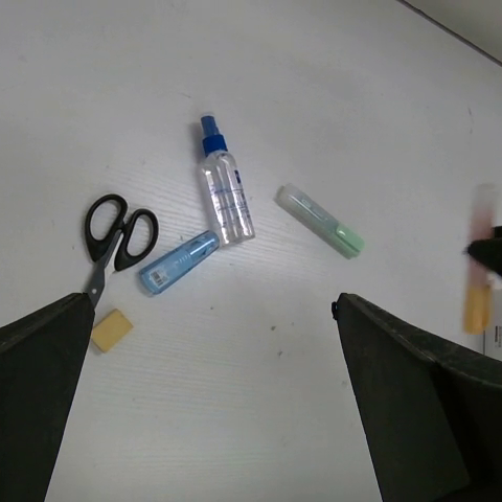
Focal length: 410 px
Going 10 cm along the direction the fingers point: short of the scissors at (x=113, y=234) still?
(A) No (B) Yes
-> B
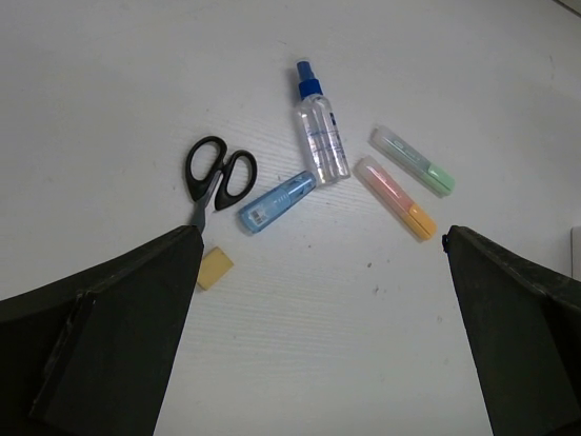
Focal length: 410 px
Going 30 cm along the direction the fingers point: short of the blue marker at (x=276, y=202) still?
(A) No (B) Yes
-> A
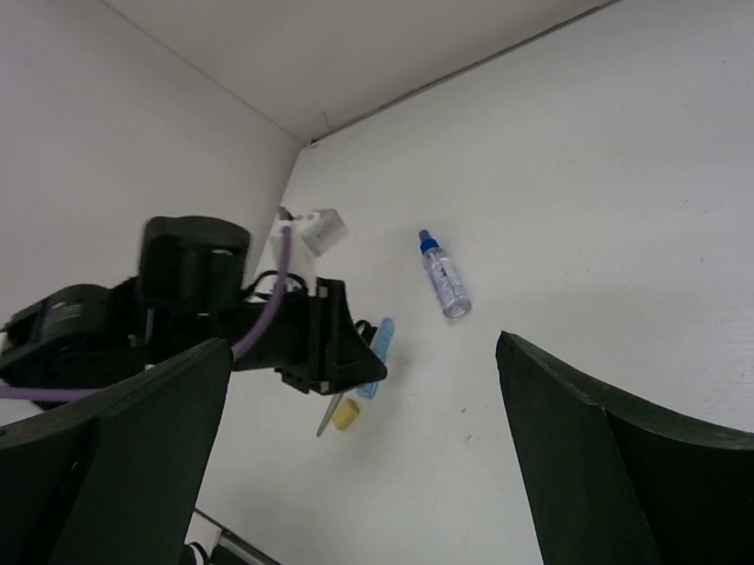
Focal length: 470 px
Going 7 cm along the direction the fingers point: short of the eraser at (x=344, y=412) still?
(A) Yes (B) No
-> A
